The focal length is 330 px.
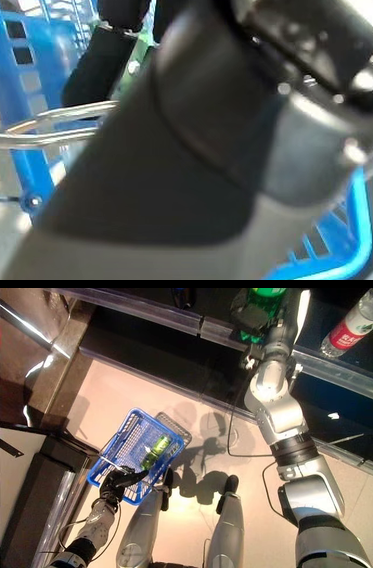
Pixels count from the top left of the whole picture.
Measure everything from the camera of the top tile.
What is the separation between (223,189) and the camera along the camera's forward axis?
5.1 cm

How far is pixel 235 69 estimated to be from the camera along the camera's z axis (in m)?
0.048

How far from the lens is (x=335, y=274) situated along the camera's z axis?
0.878 ft

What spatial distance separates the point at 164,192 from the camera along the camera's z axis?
0.053 meters

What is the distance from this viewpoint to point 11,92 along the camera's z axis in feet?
0.810

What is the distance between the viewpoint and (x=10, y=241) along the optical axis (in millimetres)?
487

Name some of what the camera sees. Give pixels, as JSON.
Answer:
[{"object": "thin bright metal wire handle", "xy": [26, 139]}]

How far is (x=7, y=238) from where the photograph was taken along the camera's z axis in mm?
485
